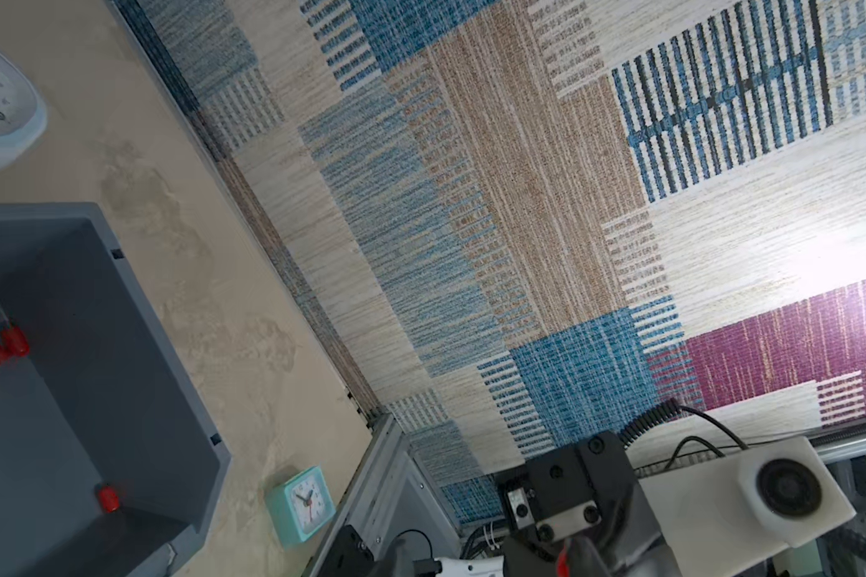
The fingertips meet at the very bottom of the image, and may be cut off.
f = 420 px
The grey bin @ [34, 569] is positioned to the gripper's left.
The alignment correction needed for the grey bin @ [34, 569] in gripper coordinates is 30.7 cm to the left and 17.6 cm down.
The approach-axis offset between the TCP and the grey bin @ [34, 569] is 11.7 cm.
